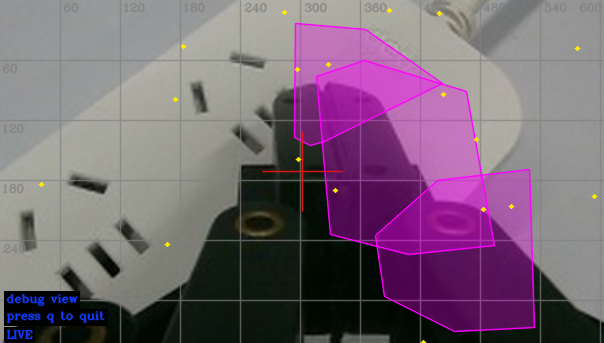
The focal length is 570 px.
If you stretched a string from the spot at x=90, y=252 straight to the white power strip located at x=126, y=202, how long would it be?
Going straight from the spot at x=90, y=252 to the white power strip located at x=126, y=202 covers 11 mm.
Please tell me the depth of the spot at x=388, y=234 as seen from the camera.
From the viewpoint of this photo, the spot at x=388, y=234 is 84 mm away.
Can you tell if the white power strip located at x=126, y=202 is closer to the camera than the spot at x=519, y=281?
no
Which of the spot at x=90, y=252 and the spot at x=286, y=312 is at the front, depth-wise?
Of the spot at x=90, y=252 and the spot at x=286, y=312, the shallower in depth is the spot at x=286, y=312.
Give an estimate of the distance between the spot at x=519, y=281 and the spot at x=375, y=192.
In the real scene, the spot at x=519, y=281 and the spot at x=375, y=192 are separated by 23 mm, point to point.
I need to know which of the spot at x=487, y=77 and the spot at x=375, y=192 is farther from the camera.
Checking the spot at x=487, y=77 against the spot at x=375, y=192, the farther from the camera turns out to be the spot at x=487, y=77.
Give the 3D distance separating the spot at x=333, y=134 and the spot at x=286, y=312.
The vector from the spot at x=333, y=134 to the spot at x=286, y=312 has a length of 40 mm.
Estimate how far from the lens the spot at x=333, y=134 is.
Relative to the camera, the spot at x=333, y=134 sits at a depth of 95 mm.
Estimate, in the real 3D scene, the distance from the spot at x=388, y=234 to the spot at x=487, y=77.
As the crow flies, the spot at x=388, y=234 to the spot at x=487, y=77 is 59 mm.
